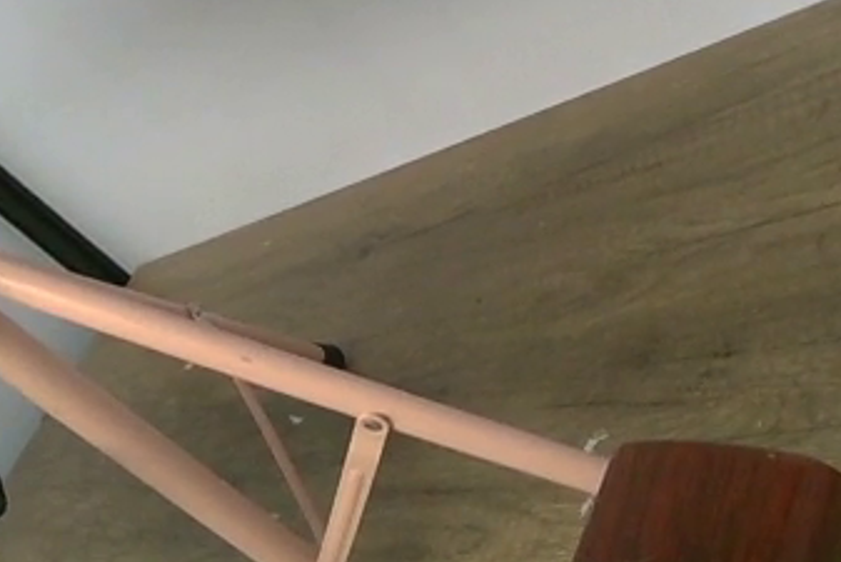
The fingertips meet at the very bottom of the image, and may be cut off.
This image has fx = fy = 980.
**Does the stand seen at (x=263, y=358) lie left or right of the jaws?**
Left

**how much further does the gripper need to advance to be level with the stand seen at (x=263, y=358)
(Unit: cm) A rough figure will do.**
Roughly 19 centimetres

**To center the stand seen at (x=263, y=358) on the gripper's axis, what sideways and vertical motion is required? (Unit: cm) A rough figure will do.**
Left by 5 centimetres / down by 11 centimetres

